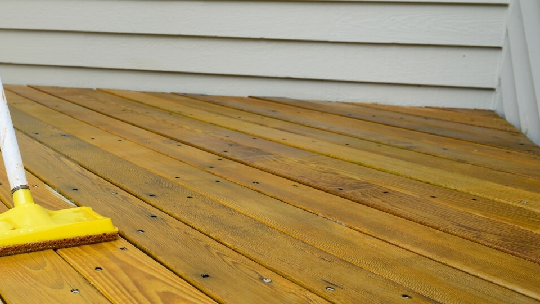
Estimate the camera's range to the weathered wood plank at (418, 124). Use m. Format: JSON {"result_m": 2.41}
